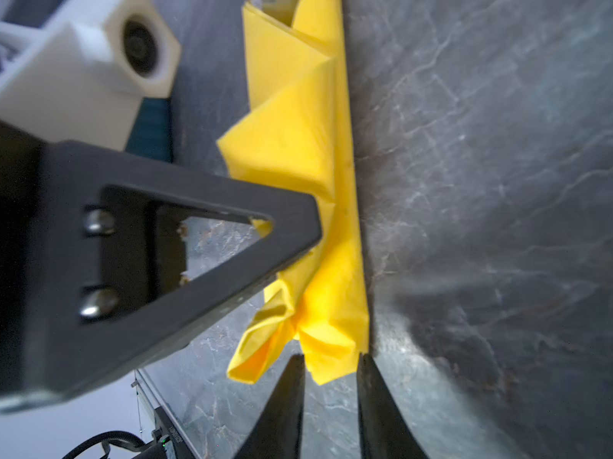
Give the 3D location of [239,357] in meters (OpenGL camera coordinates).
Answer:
(-0.026, -0.048, -0.109)

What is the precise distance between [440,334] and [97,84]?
6.33 inches

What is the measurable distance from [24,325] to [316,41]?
129mm

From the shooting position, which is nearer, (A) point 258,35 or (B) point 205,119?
(A) point 258,35

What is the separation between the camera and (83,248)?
3.07 inches

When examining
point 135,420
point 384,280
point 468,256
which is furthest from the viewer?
point 135,420

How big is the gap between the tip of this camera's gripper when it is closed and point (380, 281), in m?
0.04

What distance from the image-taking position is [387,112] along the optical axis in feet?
0.33

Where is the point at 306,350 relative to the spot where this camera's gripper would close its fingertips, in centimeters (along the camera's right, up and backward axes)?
(-0.7, -0.6, -2.7)

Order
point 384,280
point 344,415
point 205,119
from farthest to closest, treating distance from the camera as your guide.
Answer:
1. point 205,119
2. point 344,415
3. point 384,280

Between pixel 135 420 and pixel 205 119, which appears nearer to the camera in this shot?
pixel 205 119

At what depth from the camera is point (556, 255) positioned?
0.215 ft

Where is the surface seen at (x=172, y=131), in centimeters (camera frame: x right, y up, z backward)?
(-14.6, 10.3, -29.9)

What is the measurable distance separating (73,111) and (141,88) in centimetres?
2.6

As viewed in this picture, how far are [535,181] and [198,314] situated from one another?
10.2cm

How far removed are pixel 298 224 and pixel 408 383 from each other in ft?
0.26

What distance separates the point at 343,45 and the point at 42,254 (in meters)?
0.12

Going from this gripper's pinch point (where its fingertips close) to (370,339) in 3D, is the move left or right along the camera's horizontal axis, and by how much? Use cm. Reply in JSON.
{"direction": "right", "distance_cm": 2.2}

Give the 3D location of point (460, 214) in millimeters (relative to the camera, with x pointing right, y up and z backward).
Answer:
(53, 5, -83)

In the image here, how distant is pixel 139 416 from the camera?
63.3 centimetres

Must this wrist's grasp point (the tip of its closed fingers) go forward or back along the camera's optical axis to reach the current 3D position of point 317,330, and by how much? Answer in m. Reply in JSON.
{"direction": "forward", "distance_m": 0.019}

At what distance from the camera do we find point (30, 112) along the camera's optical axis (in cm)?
9.4

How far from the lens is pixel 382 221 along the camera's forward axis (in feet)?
0.35

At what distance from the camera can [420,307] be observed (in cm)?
9.8

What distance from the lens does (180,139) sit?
0.28 m

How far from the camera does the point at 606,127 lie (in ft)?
0.18

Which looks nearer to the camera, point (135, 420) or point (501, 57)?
point (501, 57)
